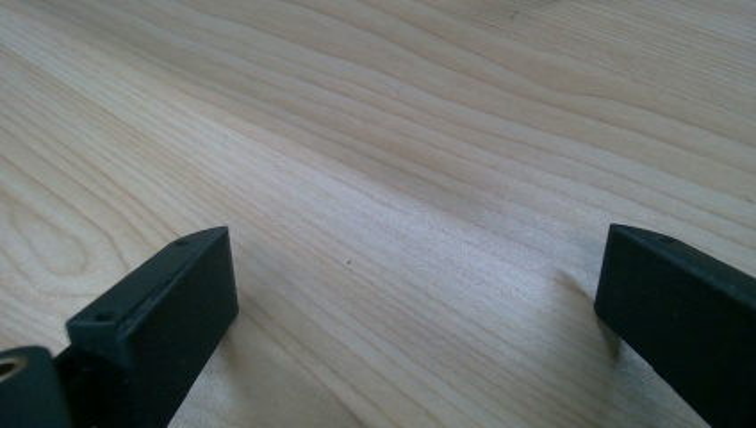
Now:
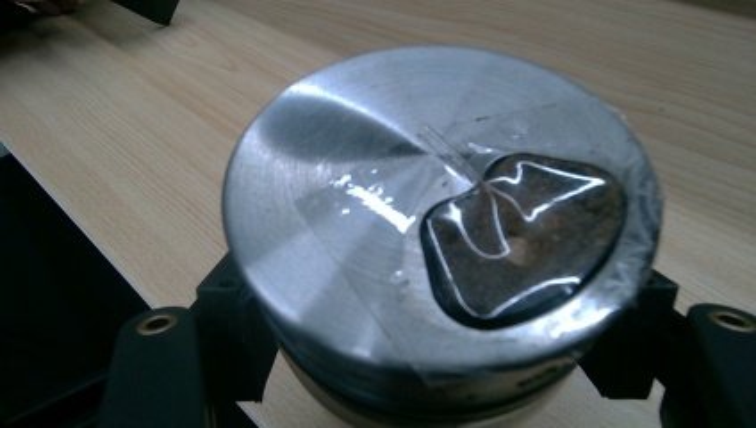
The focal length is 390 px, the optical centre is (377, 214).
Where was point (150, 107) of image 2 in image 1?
out of view
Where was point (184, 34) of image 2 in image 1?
out of view
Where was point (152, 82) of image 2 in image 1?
out of view
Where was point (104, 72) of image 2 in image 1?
out of view
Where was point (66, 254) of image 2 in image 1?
out of view
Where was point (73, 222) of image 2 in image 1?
out of view
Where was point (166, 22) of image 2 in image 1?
out of view
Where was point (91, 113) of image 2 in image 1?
out of view
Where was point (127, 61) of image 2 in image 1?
out of view
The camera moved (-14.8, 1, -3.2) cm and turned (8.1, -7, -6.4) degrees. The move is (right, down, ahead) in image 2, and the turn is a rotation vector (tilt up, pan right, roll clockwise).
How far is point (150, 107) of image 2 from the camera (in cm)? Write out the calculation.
In image 1: out of view, so can't triangulate
Estimated depth ≈ 23.4 cm
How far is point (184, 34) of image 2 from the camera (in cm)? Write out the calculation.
In image 1: out of view, so can't triangulate
Estimated depth ≈ 28.5 cm
